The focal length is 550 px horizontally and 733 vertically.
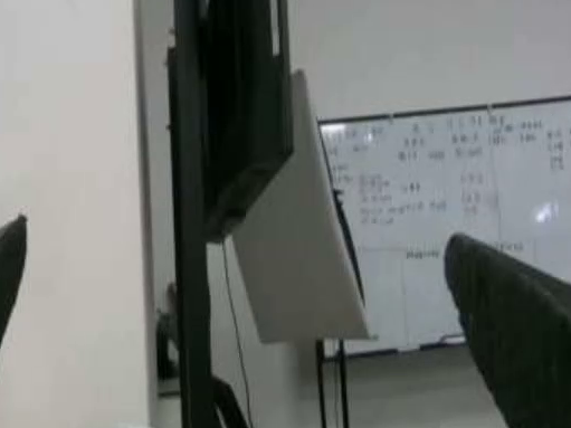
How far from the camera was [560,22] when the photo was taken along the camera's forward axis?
11.152 ft

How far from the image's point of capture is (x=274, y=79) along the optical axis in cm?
83.6

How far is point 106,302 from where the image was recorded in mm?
781

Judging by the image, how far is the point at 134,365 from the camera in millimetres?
779

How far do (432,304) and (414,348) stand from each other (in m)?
0.213

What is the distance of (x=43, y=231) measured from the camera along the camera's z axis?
2.533 feet

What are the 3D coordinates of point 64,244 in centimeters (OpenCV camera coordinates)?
(-33.4, 3.3, 77.7)

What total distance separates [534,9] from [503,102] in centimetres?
45.2

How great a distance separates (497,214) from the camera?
3.177 m

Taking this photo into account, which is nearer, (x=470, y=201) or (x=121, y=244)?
(x=121, y=244)

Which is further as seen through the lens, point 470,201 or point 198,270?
point 470,201

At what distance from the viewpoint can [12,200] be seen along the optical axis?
0.768m

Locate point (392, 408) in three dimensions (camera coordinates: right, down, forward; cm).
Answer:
(57.4, 80.5, 308.3)

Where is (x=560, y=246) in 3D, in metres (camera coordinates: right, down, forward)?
(1.471, 0.141, 3.243)

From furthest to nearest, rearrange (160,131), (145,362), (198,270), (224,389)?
(160,131) → (224,389) → (198,270) → (145,362)

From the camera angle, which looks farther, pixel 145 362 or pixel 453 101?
pixel 453 101

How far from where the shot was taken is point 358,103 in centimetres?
317.3

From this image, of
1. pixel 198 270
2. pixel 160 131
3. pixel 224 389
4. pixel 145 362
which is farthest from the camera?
pixel 160 131

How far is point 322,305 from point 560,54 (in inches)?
86.95

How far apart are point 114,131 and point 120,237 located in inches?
4.91

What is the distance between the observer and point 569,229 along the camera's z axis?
3257 millimetres

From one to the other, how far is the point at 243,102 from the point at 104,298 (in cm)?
31.8

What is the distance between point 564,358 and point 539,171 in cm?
340.5
